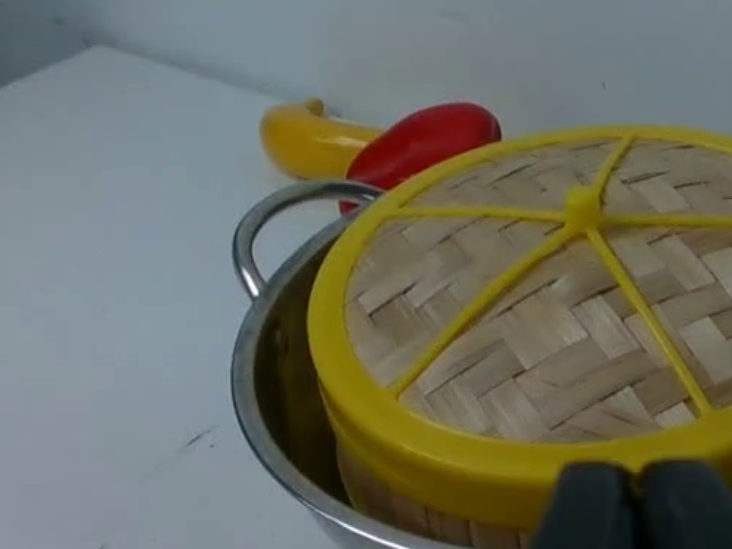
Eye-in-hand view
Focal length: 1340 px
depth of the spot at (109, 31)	1041mm
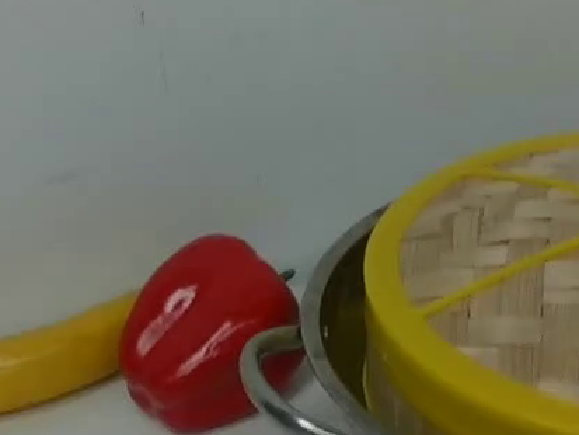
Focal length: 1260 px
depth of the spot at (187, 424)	580mm
